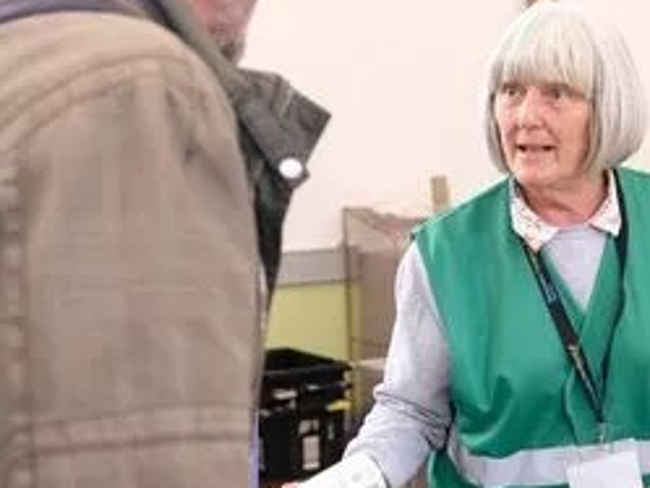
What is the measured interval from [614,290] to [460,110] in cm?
400

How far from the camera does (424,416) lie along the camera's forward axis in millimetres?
1816

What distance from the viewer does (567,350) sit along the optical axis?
5.78 feet

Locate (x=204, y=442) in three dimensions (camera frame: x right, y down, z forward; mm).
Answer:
(-62, 103, 724)

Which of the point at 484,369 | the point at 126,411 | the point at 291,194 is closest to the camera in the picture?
the point at 126,411

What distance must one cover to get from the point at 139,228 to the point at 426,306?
1.13 m

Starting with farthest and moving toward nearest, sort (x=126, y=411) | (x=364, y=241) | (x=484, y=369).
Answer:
(x=364, y=241), (x=484, y=369), (x=126, y=411)

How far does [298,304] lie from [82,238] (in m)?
4.66

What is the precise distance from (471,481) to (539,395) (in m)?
0.15

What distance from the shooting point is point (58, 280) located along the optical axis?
0.70 meters

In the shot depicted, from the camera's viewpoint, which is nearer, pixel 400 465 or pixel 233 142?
pixel 233 142

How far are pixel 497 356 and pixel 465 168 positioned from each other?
4.05 meters

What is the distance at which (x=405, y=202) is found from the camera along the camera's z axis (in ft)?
18.2

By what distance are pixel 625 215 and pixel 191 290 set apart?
1.23 meters

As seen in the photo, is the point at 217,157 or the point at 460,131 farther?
the point at 460,131

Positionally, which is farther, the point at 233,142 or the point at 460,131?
the point at 460,131

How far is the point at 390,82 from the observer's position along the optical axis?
557 centimetres

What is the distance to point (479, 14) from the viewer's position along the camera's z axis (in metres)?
5.75

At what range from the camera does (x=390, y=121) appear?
5.57m

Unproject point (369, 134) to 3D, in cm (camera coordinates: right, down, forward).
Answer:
(18, -43, 551)

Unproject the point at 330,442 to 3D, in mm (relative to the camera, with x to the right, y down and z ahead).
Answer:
(19, 699, 4922)

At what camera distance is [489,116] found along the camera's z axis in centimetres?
194

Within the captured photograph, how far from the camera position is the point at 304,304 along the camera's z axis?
211 inches
